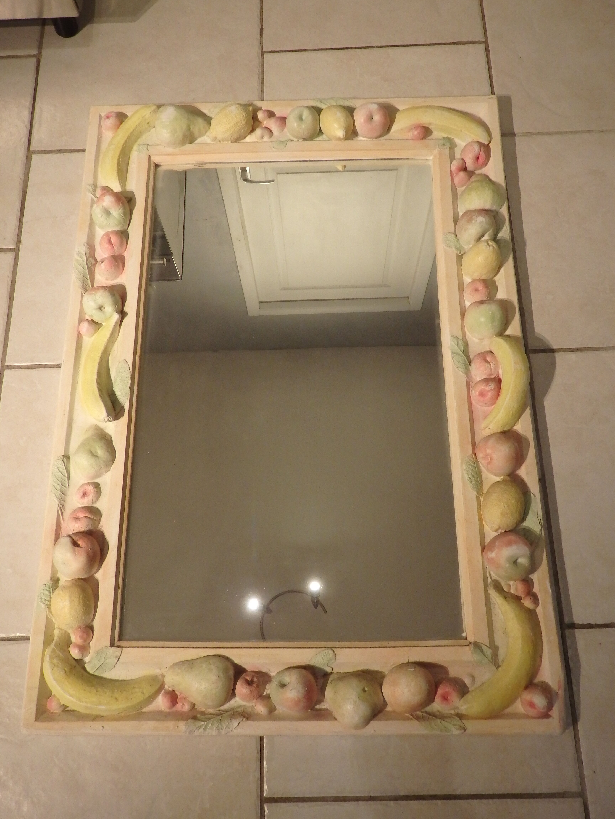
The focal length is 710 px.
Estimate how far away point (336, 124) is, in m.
1.16
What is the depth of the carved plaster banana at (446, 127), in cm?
130.4
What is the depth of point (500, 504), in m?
1.05
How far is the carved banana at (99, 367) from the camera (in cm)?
105.7
